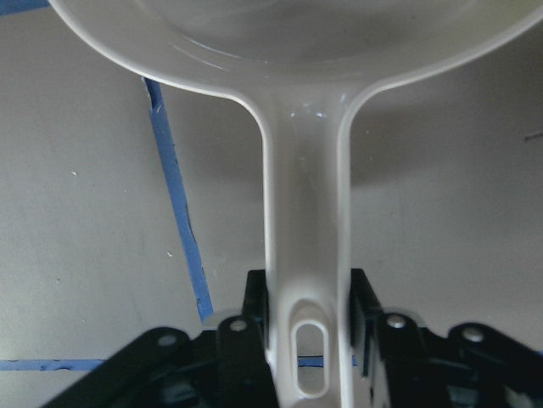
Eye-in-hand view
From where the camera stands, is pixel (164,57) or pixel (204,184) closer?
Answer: Between pixel (164,57) and pixel (204,184), the one closer to the camera is pixel (164,57).
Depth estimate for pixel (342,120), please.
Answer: Pixel (342,120) lies at roughly 5.8 inches from the camera.
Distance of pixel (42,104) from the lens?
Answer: The camera is separated from pixel (42,104) by 9.1 inches.
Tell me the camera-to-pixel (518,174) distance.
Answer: Pixel (518,174) sits 8.4 inches from the camera.
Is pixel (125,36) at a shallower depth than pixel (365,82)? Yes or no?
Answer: No
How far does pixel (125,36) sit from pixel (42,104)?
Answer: From pixel (42,104) to pixel (125,36) it is 3.7 inches.
